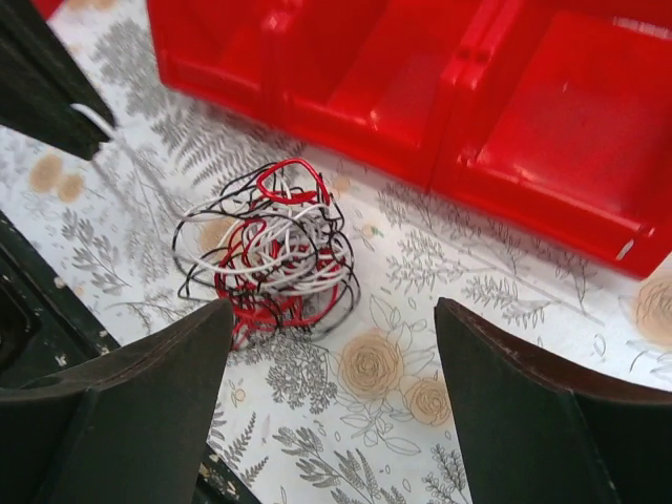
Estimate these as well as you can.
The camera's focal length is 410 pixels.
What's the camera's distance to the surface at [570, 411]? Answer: 0.064 metres.
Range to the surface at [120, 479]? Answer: 0.075 metres.
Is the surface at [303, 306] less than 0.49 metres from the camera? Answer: Yes.
